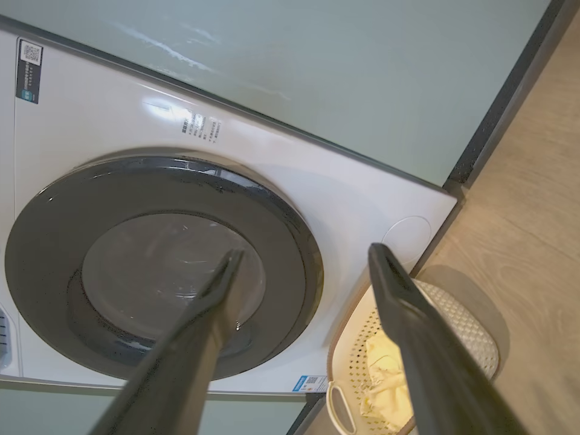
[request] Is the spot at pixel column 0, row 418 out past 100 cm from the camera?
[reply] no
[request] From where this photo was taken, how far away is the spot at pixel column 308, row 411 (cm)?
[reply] around 82.1 cm
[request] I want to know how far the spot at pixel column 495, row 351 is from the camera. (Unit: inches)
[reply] around 16.6 in
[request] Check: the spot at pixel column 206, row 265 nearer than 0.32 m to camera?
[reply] no
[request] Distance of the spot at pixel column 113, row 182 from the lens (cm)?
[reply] around 38.0 cm
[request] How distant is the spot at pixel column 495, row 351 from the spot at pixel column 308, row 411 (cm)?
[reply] around 58.4 cm
